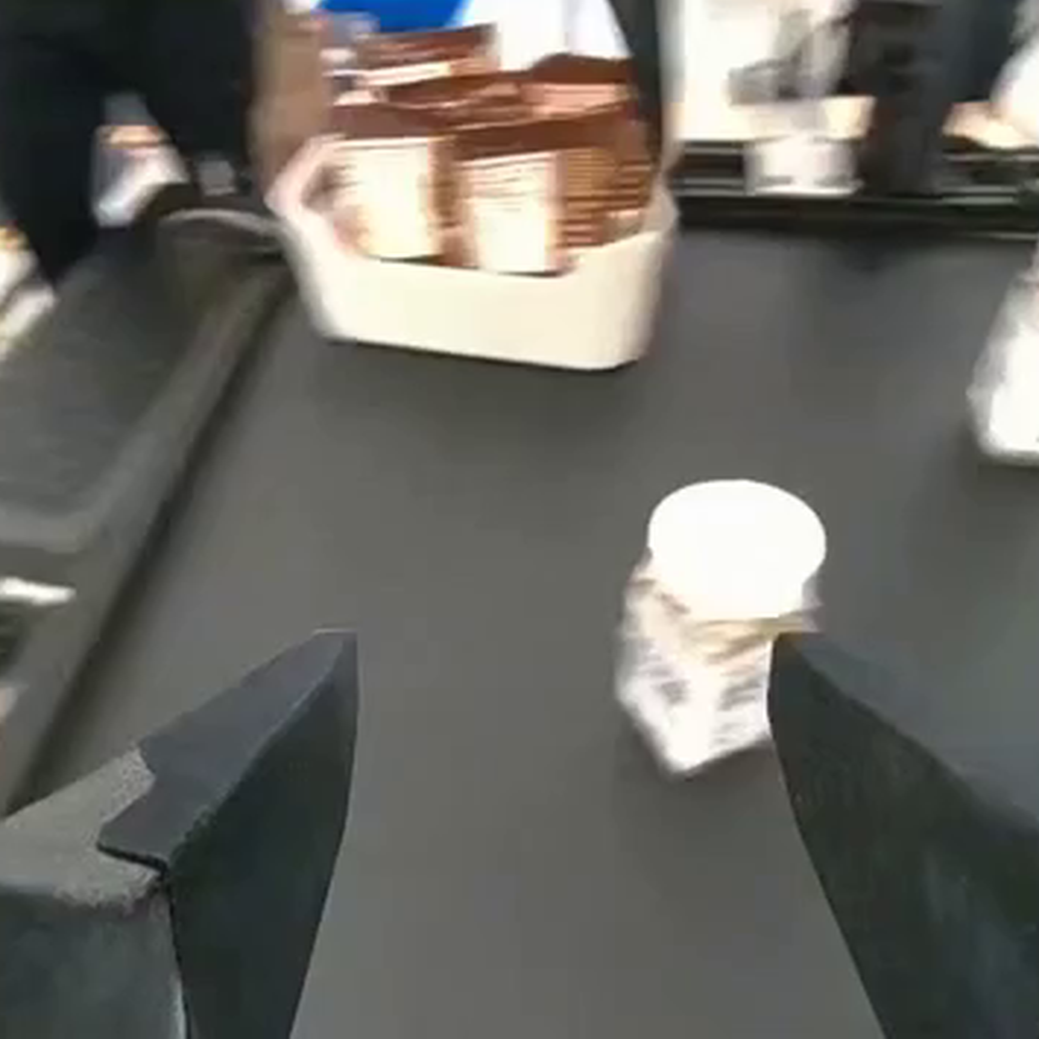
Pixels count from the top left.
Does a 1in opening suffice to grasp the white lid @ (739, 537) across its width? (Y/N)
=> N.
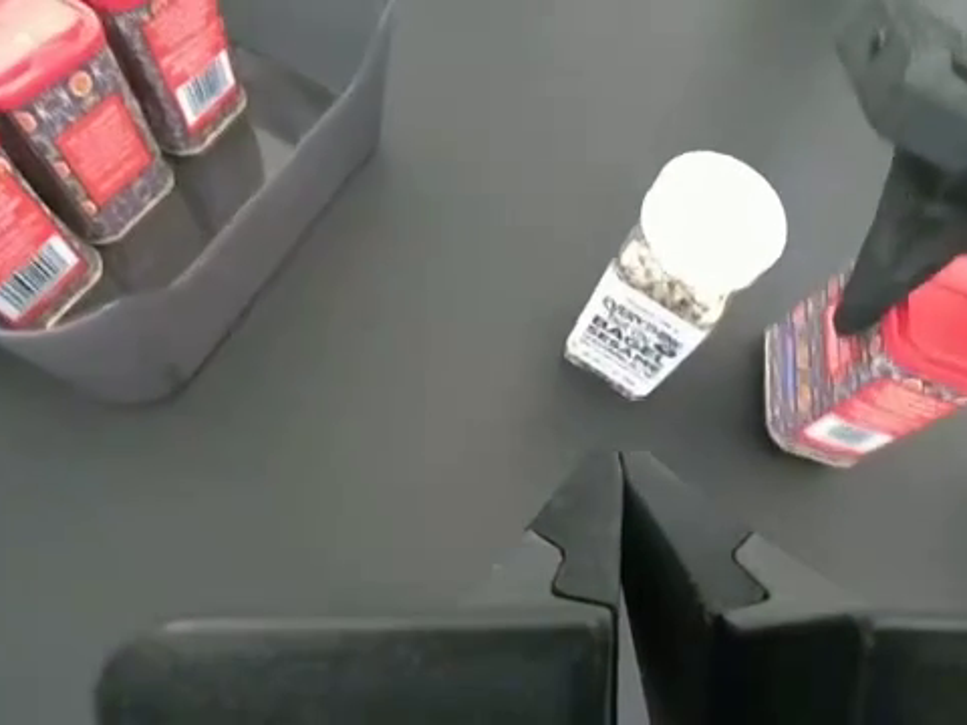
Does a 3.5in opening suffice to grasp the white-lidded jar @ (704, 244) across its width? (Y/N)
=> Y.
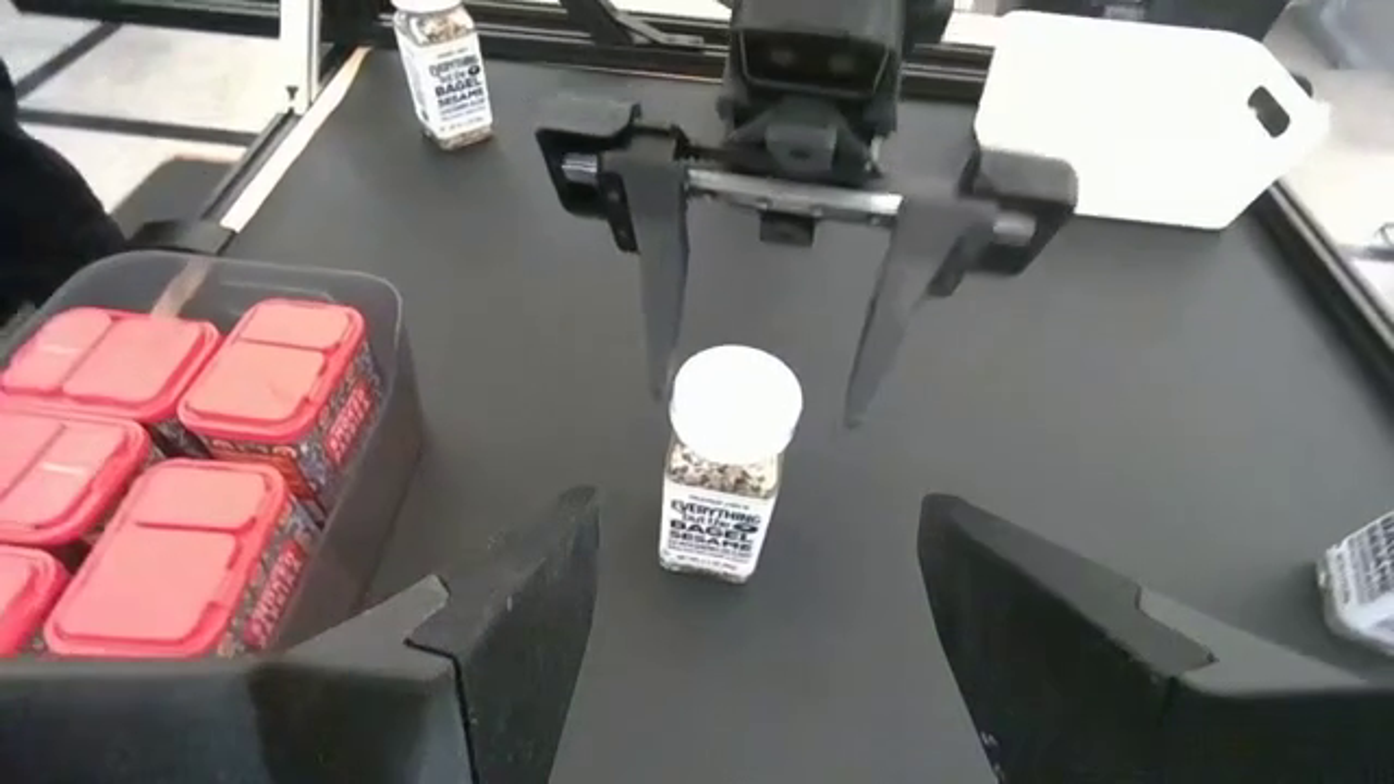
Does a 1in opening suffice to grasp the jar @ (737, 393) across its width? (Y/N)
=> N.
